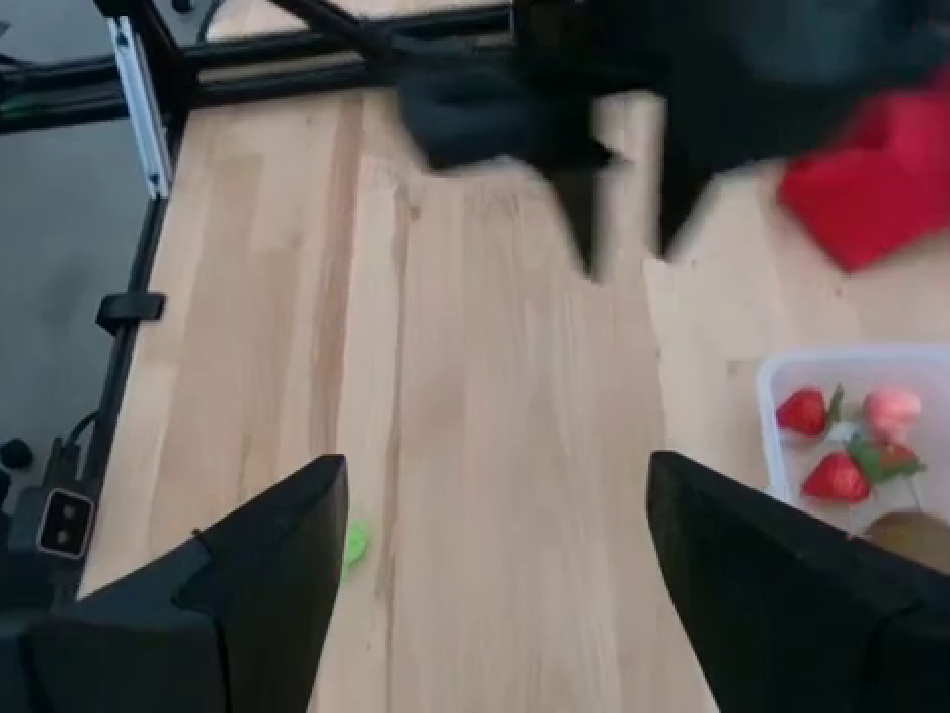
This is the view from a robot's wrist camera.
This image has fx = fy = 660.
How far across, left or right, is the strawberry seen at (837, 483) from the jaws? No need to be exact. Right 234 millimetres.
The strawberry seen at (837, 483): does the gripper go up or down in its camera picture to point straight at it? Down.
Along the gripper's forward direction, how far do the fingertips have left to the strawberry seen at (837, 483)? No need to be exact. 246 millimetres.
